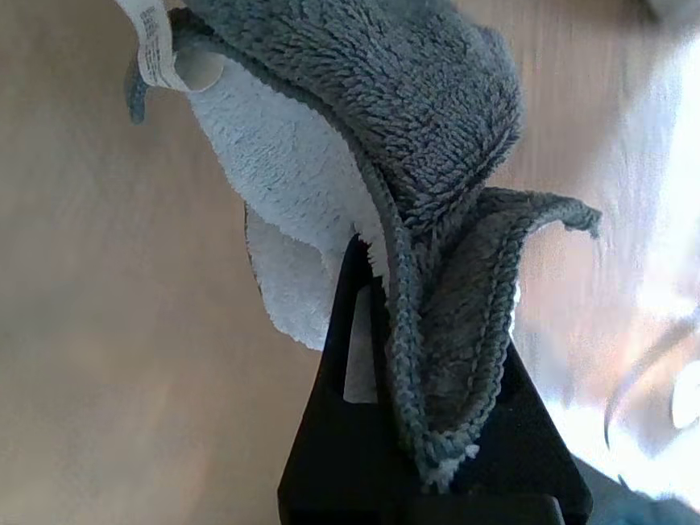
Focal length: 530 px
1. The spot at [76, 462] closer than 0.6 m to the lens?
Yes.
2. Tell me how far it is between the spot at [593, 274] and the spot at [627, 166]. In m, please.
0.131 m.
3. Based on this photo, what's the distance between the spot at [654, 195] and the spot at [165, 460] (m)?
0.599 m.
